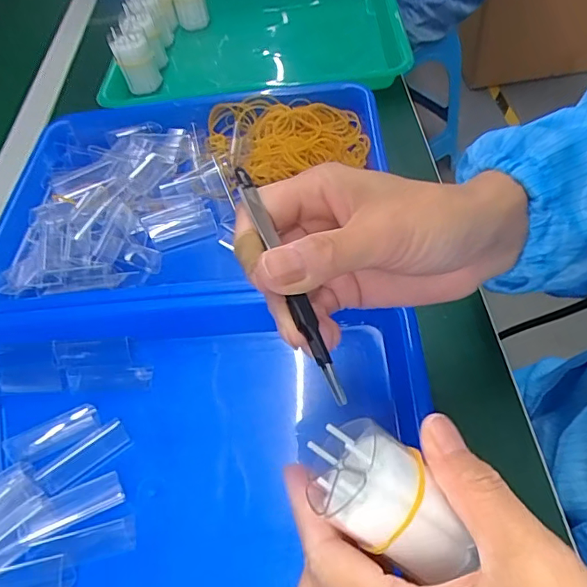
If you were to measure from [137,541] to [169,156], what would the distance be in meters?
0.330

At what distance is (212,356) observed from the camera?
1.130 feet

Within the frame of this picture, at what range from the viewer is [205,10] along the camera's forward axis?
0.640 meters

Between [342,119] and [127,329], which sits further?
[342,119]

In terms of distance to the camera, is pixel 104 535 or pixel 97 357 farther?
pixel 97 357

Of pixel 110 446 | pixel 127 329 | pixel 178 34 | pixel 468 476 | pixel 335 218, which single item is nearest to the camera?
pixel 468 476

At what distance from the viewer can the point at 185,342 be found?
352 millimetres

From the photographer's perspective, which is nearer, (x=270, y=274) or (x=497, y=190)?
(x=270, y=274)

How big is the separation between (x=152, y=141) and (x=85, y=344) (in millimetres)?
211

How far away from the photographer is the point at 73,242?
1.323ft

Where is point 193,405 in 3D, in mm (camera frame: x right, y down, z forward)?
(-65, 73, 323)

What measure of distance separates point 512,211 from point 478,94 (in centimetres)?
178.2

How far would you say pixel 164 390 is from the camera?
0.329 meters

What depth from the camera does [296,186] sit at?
23.1 centimetres

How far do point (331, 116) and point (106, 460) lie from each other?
1.193ft

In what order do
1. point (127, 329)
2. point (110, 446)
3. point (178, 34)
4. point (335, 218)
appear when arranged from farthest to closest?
point (178, 34), point (127, 329), point (110, 446), point (335, 218)

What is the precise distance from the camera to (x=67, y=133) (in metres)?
0.498

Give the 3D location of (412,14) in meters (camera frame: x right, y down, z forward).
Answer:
(0.261, -0.609, 1.078)

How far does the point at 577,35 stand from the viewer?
1603 mm

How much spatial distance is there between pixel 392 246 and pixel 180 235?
0.810 ft

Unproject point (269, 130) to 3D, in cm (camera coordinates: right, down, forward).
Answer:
(-2.2, -15.5, 47.0)

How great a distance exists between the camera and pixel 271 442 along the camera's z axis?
0.987 feet

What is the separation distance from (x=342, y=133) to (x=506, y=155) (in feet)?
0.744
